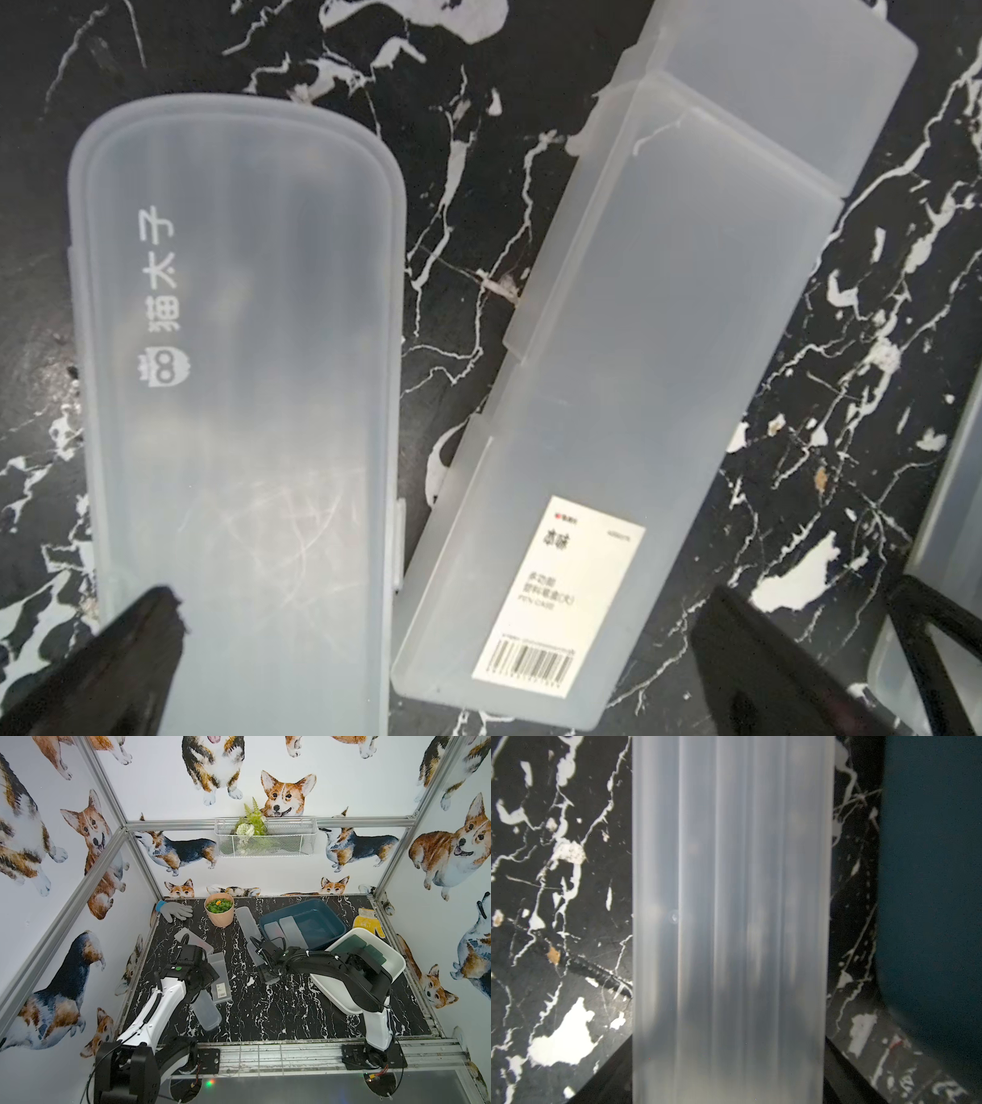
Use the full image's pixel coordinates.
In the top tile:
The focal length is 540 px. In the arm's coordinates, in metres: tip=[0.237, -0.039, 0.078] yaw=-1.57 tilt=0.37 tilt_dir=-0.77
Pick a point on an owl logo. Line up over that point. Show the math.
Owl logo: pixel (166, 368)
Where the gripper would land: (389, 460)
Gap right in the picture ≈ -0.052 m
Gap up in the picture ≈ 0.030 m
Picture right, in the arm's axes = (cos(yaw), sin(yaw)) = (cos(-1.57), sin(-1.57)) = (0.001, -1.000)
Picture up, in the arm's axes = (-sin(yaw), cos(yaw)) = (1.000, 0.001)
Move = gap right · picture right + gap up · picture up = -0.052 · (0.001, -1.000) + 0.030 · (1.000, 0.001) = (0.030, 0.052) m
New position = tip + move = (0.237, -0.039) + (0.030, 0.052) = (0.267, 0.013) m
Distance to move = √(0.030² + 0.052²) = 0.060 m
Already lined up (within 0.02 m)? 0.060 ≥ 0.02, so no
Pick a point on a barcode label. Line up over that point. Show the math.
Barcode label: pixel (559, 596)
Where the gripper would land: (389, 460)
Gap right in the picture ≈ 0.046 m
Gap up in the picture ≈ -0.037 m
Picture right, in the arm's axes = (cos(yaw), sin(yaw)) = (cos(-1.57), sin(-1.57)) = (0.001, -1.000)
Picture up, in the arm's axes = (-sin(yaw), cos(yaw)) = (1.000, 0.001)
Move = gap right · picture right + gap up · picture up = 0.046 · (0.001, -1.000) + (-0.037) · (1.000, 0.001) = (-0.037, -0.046) m
New position = tip + move = (0.237, -0.039) + (-0.037, -0.046) = (0.200, -0.085) m
Distance to move = √((-0.037)² + (-0.046)²) = 0.059 m
Already lined up (within 0.02 m)? 0.059 ≥ 0.02, so no
